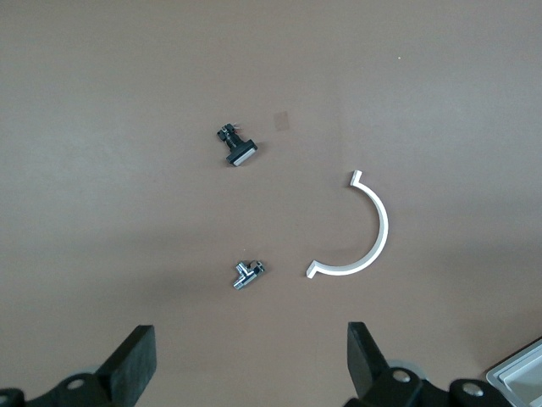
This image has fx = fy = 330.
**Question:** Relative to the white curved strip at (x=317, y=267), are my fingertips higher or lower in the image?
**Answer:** lower

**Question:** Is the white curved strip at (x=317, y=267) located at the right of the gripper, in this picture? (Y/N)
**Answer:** Y

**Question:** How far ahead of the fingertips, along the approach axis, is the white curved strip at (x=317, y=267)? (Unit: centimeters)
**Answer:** 38.0

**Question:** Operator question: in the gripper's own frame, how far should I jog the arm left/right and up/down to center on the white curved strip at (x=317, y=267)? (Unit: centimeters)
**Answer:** right: 8.2, down: 7.2

